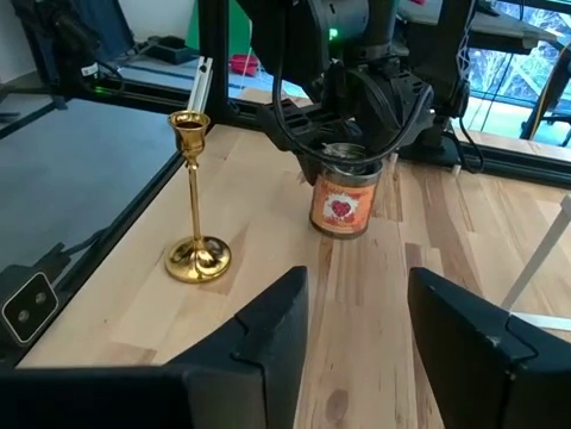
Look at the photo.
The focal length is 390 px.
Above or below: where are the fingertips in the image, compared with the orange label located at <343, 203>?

below

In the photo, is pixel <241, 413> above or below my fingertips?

below

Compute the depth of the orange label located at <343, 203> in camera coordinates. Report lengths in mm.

439

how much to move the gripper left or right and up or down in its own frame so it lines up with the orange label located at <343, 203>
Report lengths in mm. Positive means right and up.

5, -86

